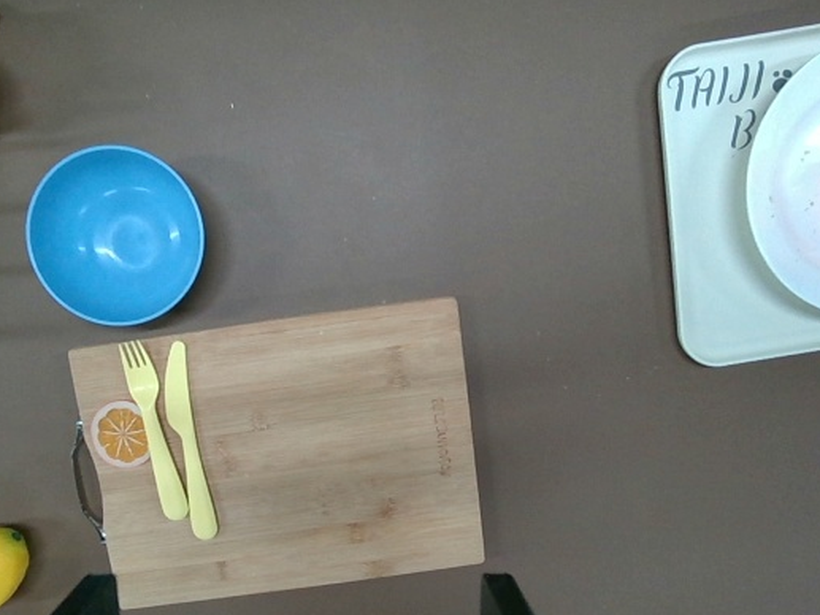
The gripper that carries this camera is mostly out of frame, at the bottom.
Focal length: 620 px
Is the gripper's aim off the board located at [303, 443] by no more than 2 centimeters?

No

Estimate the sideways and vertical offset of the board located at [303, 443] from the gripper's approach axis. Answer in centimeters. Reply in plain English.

It's 2.1 centimeters to the left and 4.4 centimeters down in the gripper's frame.

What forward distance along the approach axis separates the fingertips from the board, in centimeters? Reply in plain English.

35.9 centimeters more.

